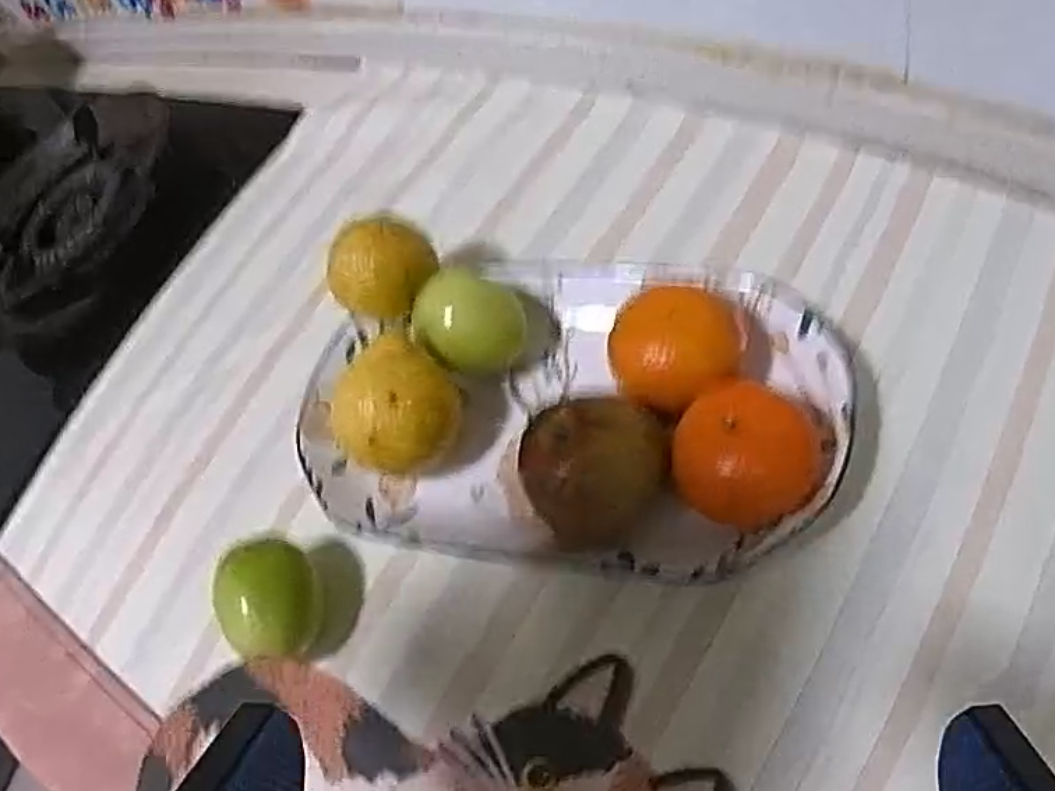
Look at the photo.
**Give me the range from the camera to the brownish fruit. Round it.**
approximately 13 in

**Find an oval patterned plate. Give the pixel, then the depth in inches.**
840,380, 15 in

**What's the camera depth reading for the loose green apple at pixel 267,596? Round it.**
approximately 14 in

**Locate a yellow fruit and estimate the distance from the camera (inches).**
394,401, 15 in

